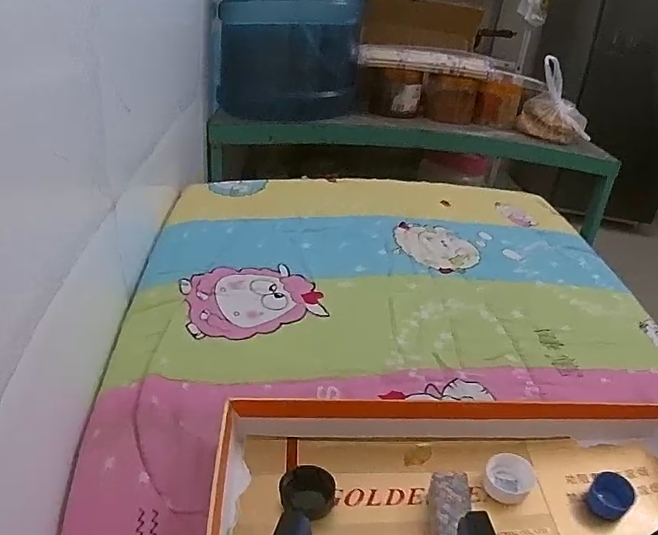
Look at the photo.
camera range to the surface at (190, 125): 0.71 meters
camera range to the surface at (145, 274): 0.46 meters
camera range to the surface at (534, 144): 0.93 meters
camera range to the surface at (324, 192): 0.63 meters
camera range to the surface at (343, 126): 0.89 meters
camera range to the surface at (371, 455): 0.28 meters
